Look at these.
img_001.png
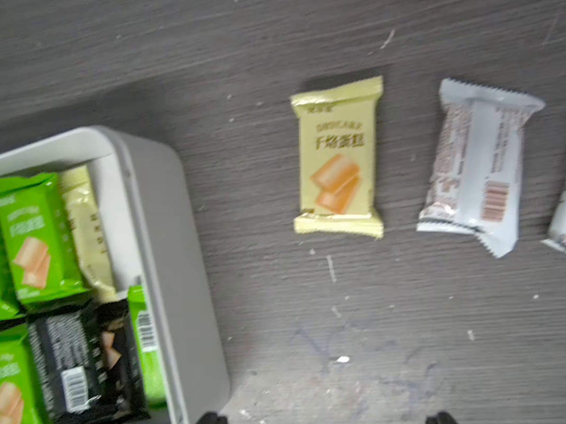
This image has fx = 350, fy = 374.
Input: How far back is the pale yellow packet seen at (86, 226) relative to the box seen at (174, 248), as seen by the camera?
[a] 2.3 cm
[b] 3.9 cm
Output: b
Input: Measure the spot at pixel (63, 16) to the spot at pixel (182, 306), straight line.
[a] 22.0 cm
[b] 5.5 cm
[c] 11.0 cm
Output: a
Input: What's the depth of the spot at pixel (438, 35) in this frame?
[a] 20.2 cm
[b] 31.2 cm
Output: a
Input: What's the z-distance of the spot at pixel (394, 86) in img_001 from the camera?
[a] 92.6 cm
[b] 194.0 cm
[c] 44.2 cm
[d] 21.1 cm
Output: d
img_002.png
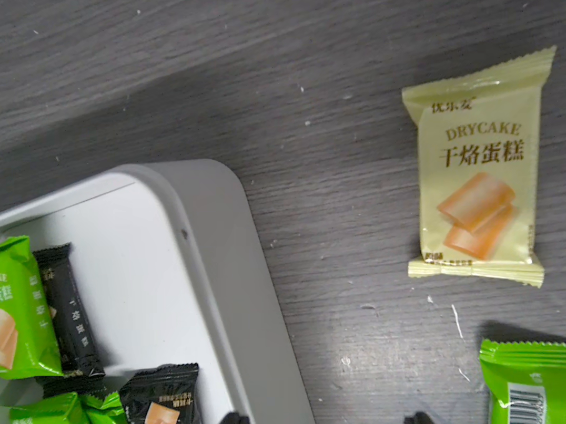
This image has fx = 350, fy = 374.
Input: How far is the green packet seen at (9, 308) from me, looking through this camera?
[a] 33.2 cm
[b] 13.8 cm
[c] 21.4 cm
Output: c
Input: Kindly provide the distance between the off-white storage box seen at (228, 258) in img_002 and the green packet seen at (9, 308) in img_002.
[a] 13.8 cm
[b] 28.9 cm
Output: a
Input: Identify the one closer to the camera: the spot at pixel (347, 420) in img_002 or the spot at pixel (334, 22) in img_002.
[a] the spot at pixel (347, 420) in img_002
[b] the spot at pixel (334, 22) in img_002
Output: b
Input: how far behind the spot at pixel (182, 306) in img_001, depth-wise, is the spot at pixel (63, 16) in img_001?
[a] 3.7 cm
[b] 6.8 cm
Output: b
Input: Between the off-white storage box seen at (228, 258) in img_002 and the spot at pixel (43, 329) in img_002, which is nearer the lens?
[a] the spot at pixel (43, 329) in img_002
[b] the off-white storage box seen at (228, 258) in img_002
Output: b
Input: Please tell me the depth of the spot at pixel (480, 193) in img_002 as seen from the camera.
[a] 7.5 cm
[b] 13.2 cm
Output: b
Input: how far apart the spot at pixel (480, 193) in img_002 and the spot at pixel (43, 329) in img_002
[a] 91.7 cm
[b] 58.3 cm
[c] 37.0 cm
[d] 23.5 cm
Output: d
